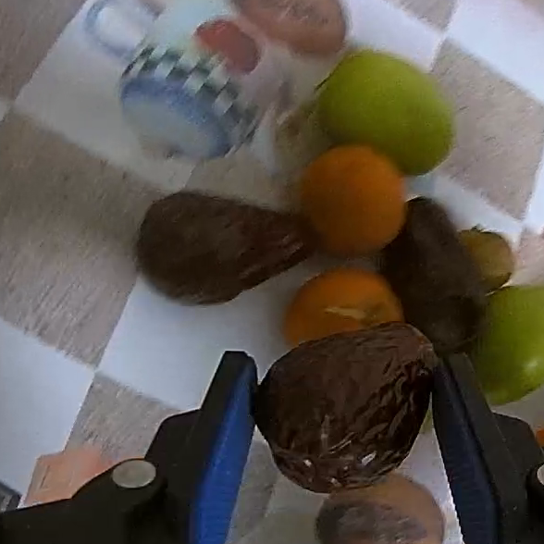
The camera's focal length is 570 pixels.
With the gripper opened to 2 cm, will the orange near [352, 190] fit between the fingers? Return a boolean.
false

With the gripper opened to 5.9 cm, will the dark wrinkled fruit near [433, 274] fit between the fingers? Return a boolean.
true

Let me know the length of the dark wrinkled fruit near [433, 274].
4.3 cm

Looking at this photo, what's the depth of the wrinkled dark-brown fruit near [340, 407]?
10.7 cm

